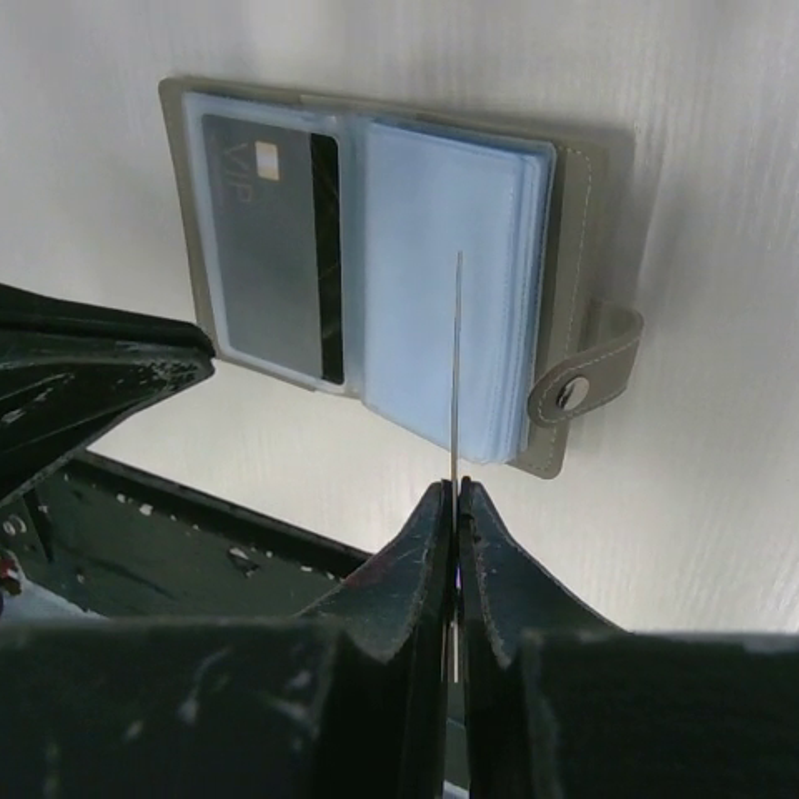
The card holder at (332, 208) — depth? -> 8.0 in
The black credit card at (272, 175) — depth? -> 8.2 in
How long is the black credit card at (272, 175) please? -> 3.4 in
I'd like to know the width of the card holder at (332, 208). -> 3.9 in
